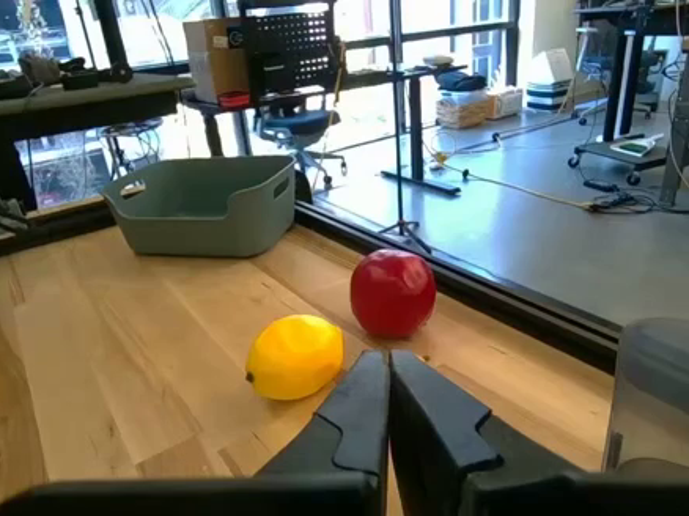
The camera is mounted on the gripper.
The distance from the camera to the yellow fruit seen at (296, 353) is 31.8 cm.
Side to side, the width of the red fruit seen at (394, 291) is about 6.2 cm.
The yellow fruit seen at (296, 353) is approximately 5.9 cm in width.
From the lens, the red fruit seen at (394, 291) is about 36.8 cm away.
